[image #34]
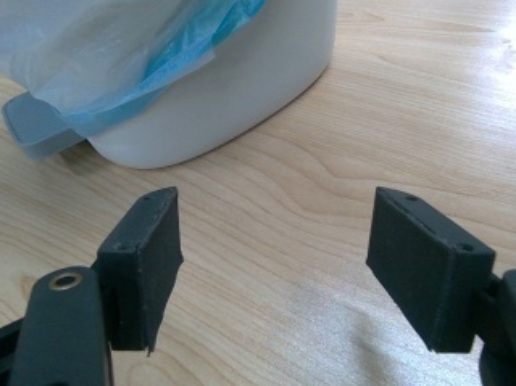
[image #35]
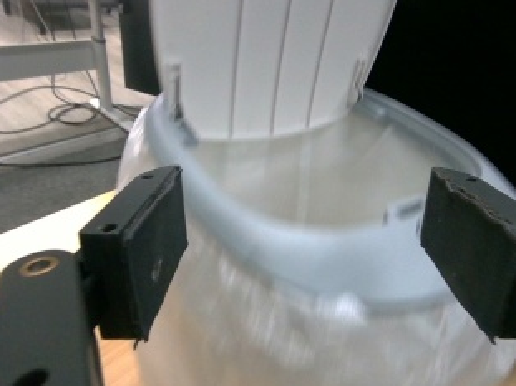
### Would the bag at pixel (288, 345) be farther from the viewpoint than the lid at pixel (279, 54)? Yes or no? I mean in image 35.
No

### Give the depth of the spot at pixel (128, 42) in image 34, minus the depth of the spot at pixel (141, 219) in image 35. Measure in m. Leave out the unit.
0.050

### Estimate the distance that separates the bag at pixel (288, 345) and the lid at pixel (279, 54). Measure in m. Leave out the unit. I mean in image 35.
0.176

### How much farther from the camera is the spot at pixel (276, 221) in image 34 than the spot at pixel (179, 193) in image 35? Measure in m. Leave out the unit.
0.056

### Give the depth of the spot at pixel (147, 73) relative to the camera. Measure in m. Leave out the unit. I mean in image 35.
1.936

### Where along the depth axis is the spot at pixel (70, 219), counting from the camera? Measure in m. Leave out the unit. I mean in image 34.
0.182

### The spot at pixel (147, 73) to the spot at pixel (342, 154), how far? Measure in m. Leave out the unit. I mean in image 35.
1.889

